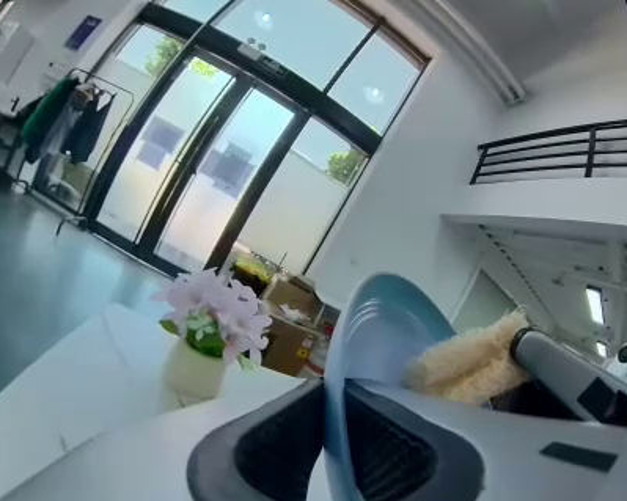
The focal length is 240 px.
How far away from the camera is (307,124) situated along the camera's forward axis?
2.574m

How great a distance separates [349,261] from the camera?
8.446 feet

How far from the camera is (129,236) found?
2.213 metres

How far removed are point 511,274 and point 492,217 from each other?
1.985 m

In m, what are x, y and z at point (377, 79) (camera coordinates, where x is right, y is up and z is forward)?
(0.818, 2.269, 2.690)

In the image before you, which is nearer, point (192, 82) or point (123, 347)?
point (123, 347)

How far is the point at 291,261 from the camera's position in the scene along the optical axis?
2.702 meters

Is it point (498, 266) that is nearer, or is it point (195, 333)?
point (195, 333)

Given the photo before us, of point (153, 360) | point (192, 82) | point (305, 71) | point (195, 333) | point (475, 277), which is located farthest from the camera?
point (475, 277)

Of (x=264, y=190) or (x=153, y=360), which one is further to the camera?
(x=264, y=190)

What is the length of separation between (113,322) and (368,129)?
3042mm

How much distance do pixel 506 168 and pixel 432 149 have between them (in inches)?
39.06

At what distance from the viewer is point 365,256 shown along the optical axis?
261.3 centimetres

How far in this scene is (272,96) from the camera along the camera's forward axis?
2.427 metres

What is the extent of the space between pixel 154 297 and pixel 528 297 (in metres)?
5.534

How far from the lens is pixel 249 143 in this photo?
95.96 inches

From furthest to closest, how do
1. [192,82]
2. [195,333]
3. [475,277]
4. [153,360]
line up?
[475,277] > [192,82] > [153,360] > [195,333]

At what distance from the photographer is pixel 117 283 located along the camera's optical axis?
65.37 inches

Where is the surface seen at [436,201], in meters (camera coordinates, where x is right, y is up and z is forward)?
(1.548, 0.634, 2.768)

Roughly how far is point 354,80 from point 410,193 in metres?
1.605

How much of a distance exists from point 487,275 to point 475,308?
1.865 ft

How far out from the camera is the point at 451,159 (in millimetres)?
2759

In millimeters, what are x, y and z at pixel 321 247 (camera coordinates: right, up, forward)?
(89, 37, 2697)
